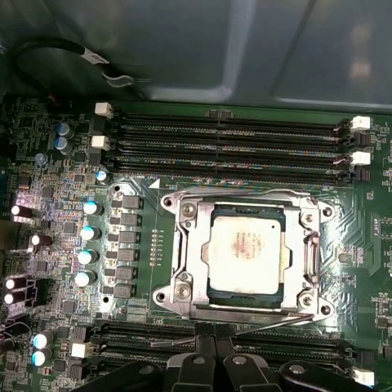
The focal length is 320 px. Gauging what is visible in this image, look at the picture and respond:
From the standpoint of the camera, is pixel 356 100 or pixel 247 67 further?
pixel 356 100

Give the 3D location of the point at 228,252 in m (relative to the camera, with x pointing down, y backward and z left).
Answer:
(0.032, -0.182, -0.018)

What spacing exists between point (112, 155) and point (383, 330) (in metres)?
0.186

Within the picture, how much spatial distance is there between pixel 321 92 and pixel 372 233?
0.087 m

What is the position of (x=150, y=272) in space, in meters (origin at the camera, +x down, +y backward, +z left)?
(0.045, -0.189, 0.027)

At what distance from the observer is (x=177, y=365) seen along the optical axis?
3.98 inches

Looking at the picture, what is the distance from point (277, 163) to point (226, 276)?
0.073m

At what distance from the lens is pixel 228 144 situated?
195 mm

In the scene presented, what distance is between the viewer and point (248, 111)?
0.661 feet

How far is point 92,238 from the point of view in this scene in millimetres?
187

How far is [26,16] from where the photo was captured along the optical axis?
0.136m

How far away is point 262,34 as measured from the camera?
137 millimetres

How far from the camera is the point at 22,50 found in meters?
0.151

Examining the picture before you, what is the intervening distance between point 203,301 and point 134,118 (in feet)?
0.384

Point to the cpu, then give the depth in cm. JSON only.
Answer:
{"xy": [244, 249], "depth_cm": 18.2}

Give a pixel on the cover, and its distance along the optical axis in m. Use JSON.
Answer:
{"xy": [308, 244], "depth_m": 0.184}

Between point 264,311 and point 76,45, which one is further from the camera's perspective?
point 264,311

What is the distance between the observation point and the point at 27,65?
0.167 m
